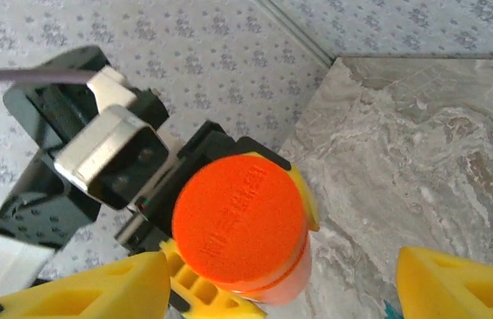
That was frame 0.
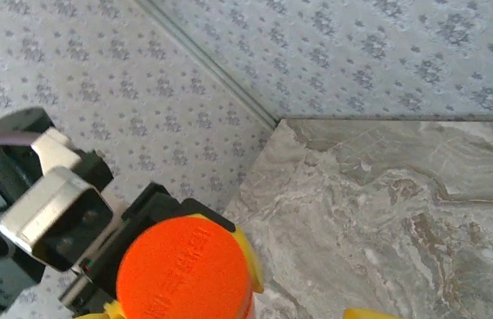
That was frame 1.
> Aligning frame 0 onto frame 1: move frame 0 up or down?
down
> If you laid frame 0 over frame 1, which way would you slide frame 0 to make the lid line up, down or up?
down
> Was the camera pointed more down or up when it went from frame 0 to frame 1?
up
